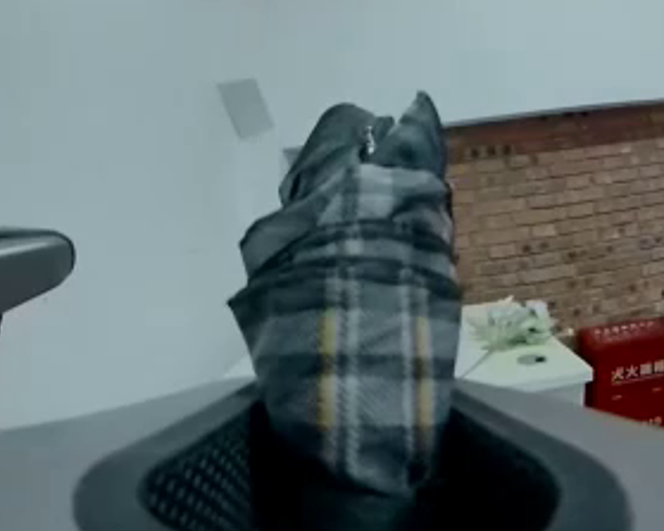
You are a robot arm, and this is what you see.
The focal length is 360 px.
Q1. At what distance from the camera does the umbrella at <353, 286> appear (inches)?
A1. 3 inches

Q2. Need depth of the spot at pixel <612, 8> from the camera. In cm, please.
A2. 102 centimeters

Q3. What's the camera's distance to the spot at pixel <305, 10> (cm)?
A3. 125 centimeters

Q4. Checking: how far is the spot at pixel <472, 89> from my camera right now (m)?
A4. 1.18 meters

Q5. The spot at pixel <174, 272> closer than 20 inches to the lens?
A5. no

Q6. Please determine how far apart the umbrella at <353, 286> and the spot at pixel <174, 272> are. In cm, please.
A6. 92 centimeters

